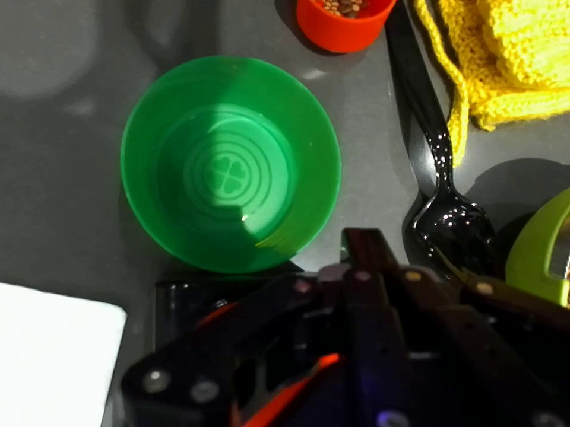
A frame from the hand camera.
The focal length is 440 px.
Which of the two, the black spoon at (429, 118) or the surface at (550, 277), is further from the camera?

the black spoon at (429, 118)

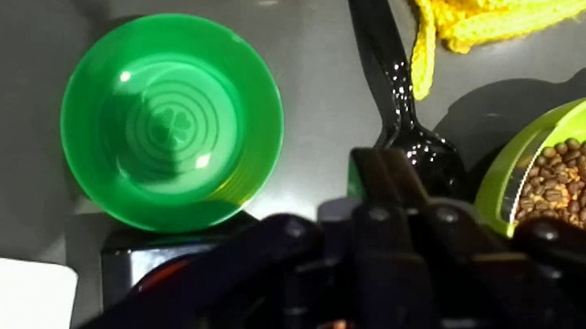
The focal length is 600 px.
Which of the two, the box at (118, 271) or the black spoon at (374, 15), is further from the camera?

the black spoon

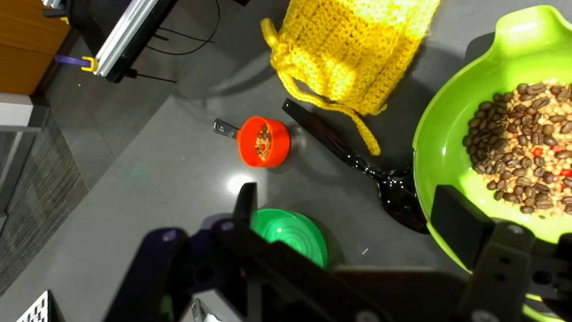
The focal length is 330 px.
Which of the two, the surface at (441, 77) or the surface at (213, 208), is further from the camera?

the surface at (213, 208)

